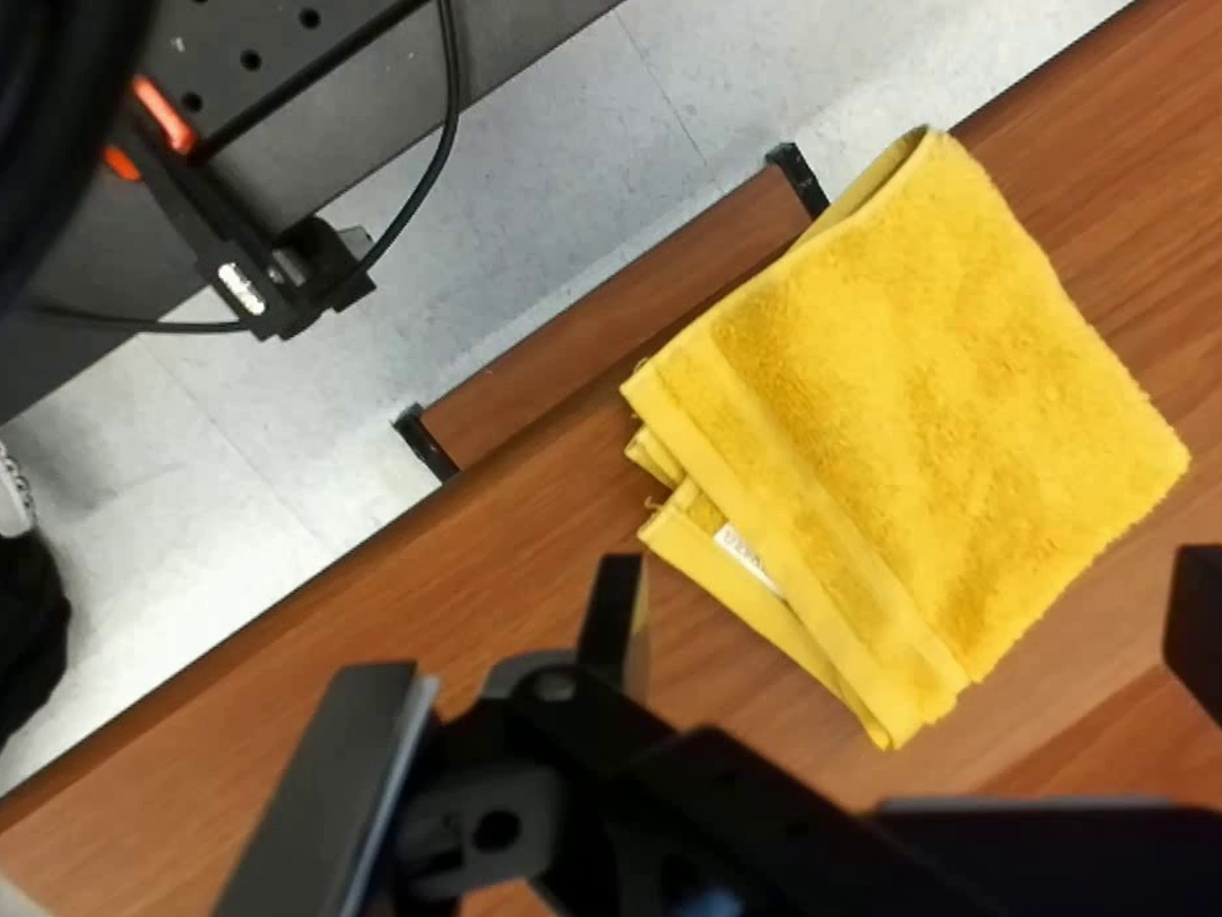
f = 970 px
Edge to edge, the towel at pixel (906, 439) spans 17.6 centimetres.
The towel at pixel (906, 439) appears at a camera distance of 37.6 centimetres.
